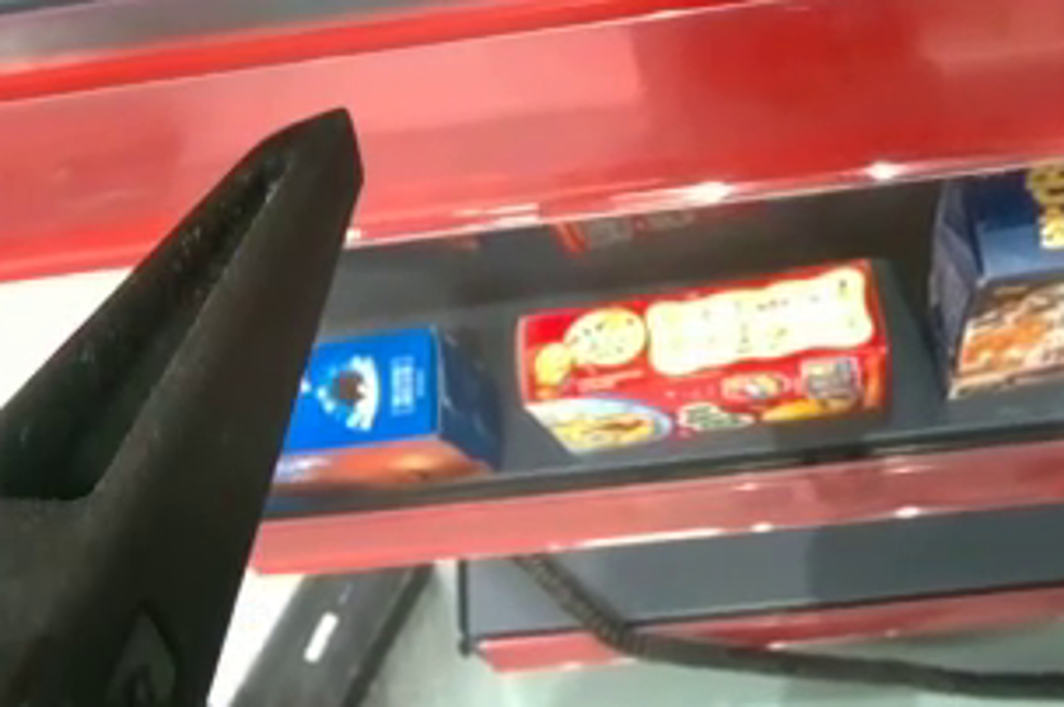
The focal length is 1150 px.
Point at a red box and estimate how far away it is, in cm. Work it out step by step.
Pixel: (736, 355)
Edges: (524, 385), (884, 333)
Size in the image = √((884 - 524)² + (385 - 333)²) = 364 px
Real size ≈ 14.3 cm
Distance from the camera = focal length · real size / size in the image = 1150 · 14.3 / 364 = 45.2 cm
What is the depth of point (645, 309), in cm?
45.7
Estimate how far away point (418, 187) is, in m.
0.176
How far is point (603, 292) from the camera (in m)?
0.539
